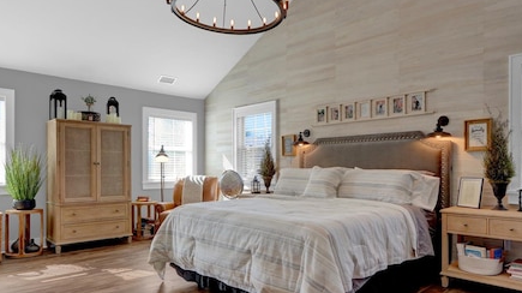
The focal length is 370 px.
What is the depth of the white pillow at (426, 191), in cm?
364.6
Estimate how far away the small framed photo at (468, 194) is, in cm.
352.3
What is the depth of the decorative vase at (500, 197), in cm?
325.0
